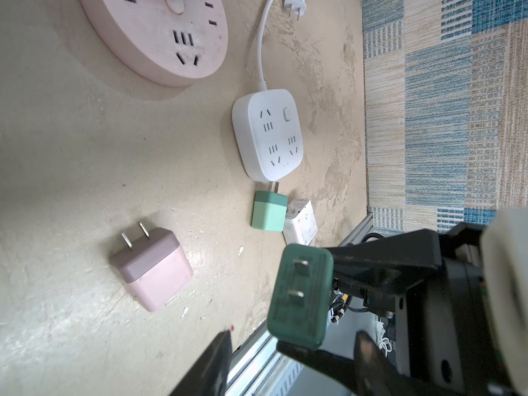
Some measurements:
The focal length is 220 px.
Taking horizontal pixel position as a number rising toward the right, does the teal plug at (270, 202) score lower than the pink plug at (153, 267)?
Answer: no
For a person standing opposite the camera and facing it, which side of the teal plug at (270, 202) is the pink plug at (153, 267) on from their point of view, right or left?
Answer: right
